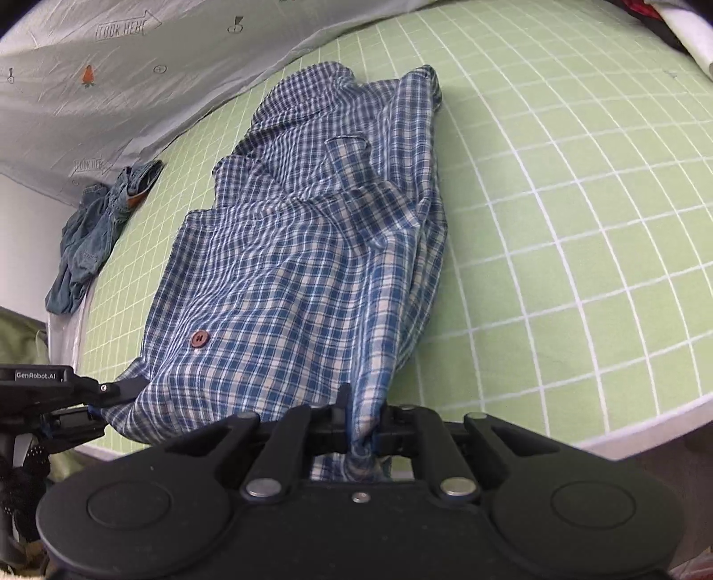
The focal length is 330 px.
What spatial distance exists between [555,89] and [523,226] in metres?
0.178

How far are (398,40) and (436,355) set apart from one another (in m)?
0.457

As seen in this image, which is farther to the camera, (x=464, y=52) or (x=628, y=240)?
(x=464, y=52)

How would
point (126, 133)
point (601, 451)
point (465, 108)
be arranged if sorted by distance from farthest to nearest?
1. point (126, 133)
2. point (465, 108)
3. point (601, 451)

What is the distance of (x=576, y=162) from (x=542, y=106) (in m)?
0.078

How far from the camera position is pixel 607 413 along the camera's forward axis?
155 mm

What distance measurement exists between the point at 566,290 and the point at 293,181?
25.2 centimetres

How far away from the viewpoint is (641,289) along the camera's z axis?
0.165m

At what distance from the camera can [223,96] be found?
21.35 inches

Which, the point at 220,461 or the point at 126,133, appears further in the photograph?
the point at 126,133

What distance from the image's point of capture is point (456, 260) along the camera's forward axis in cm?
23.0

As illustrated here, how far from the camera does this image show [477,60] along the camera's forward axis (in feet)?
0.960

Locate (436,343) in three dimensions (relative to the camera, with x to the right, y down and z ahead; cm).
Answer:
(4.8, 2.3, 21.8)

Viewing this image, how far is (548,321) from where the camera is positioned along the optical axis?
0.189 meters

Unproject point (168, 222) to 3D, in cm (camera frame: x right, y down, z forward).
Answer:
(-31.6, -13.8, 45.4)

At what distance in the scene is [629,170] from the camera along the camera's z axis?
186 millimetres

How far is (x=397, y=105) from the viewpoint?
234 millimetres

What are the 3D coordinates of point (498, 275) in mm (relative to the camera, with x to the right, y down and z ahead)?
(91, -23, 214)

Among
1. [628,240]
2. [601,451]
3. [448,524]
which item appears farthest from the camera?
[628,240]

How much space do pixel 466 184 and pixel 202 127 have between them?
58.7 centimetres

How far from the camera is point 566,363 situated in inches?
6.96

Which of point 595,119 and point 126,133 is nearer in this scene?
point 595,119

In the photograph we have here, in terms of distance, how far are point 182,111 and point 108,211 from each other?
278mm
